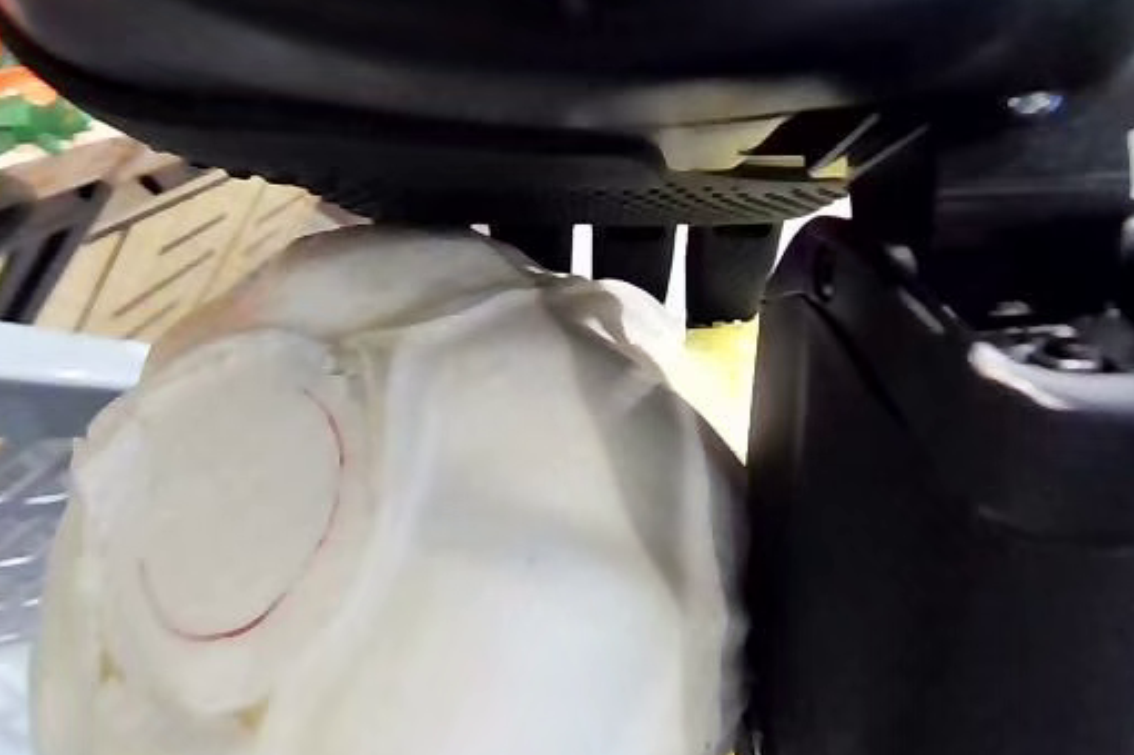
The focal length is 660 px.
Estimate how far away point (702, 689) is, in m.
0.068
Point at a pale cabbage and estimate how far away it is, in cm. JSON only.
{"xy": [398, 576], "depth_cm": 6.2}
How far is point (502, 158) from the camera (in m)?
0.060
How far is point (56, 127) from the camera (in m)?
0.403
